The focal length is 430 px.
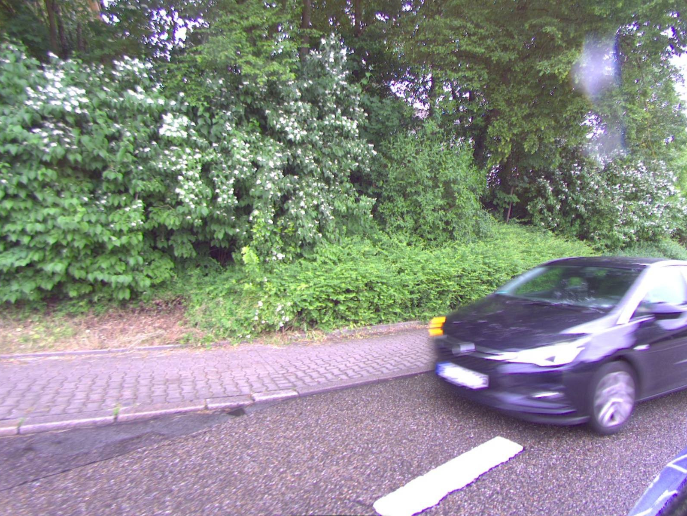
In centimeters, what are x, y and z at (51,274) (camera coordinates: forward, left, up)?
(573, 396, -22)

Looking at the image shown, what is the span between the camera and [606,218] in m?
12.1

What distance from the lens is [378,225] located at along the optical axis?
8604 mm

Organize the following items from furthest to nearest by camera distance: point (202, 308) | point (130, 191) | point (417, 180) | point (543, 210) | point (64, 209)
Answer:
point (543, 210)
point (417, 180)
point (202, 308)
point (130, 191)
point (64, 209)

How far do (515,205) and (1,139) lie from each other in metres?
14.9

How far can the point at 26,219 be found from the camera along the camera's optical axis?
5.33 meters

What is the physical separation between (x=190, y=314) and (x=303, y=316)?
5.70ft

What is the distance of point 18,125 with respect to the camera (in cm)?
530

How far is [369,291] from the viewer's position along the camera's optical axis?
23.6 feet

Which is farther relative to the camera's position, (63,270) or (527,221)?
(527,221)

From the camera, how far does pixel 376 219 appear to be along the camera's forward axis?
8.45m

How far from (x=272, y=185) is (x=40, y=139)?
9.67ft

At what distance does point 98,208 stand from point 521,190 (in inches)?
452

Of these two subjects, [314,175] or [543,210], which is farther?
[543,210]

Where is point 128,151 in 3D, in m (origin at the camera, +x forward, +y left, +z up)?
(6.40, 3.26, 1.55)

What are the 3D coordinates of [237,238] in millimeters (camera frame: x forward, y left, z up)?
(6952, 1739, 308)

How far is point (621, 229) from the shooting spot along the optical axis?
12.2 m

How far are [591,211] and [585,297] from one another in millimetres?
8235

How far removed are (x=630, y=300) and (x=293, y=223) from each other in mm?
4699

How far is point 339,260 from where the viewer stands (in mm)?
7316

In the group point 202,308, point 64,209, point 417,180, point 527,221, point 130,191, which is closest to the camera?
point 64,209

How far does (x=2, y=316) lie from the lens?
19.4 ft

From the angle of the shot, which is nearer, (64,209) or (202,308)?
(64,209)
